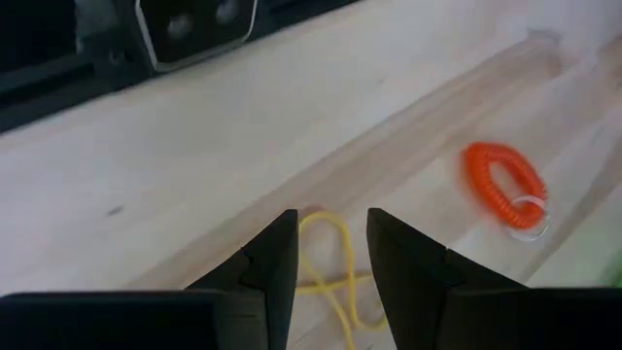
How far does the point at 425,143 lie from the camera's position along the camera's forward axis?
176 mm

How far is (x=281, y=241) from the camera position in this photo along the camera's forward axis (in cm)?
7.9

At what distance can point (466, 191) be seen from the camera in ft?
0.591

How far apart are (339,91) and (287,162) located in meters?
0.048

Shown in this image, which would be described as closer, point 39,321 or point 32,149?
point 39,321

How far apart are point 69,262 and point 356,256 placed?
0.387 ft

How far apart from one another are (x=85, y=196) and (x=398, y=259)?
117 millimetres

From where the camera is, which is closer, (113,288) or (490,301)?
(490,301)

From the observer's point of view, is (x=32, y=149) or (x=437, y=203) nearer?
(x=32, y=149)

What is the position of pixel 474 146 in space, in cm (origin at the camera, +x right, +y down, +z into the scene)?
(9.6, -1.6, 18.2)

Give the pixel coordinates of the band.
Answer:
[330, 267]

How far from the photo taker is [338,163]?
0.157m

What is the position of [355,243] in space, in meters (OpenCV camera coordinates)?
(0.023, 0.034, 0.154)

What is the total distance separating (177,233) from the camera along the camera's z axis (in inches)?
5.09

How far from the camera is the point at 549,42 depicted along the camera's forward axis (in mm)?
224

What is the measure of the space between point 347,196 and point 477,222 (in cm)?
8.3

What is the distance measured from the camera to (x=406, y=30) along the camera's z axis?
18.3 cm

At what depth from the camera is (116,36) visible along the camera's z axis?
5.11 inches
